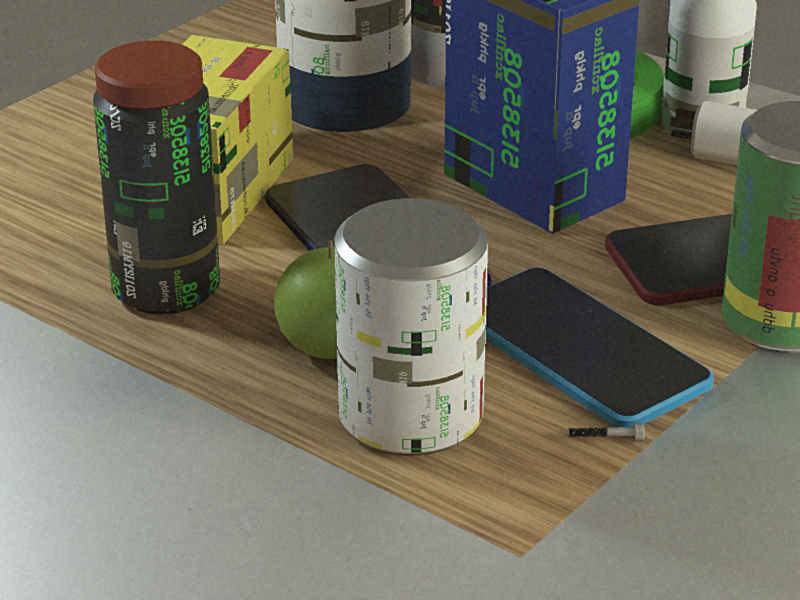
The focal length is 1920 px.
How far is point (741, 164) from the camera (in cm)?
99.9
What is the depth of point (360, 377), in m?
0.939
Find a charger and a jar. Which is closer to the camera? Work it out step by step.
Charger: pixel (712, 130), depth ≈ 119.6 cm
Jar: pixel (157, 176), depth ≈ 101.4 cm
Depths: 101.4 < 119.6
Closer: jar
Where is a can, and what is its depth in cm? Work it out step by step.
Location: (411, 325)
Edge pixels: (411, 198), (411, 455)
Size in the image = 455 − 198 = 257 px
Physical size ≈ 12.7 cm
Depth = focal length × physical size / size in the image = 1920 × 12.7 / 257 = 94.9 cm
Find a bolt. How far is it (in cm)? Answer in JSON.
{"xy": [610, 432], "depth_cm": 96.4}
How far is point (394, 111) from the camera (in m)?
1.260
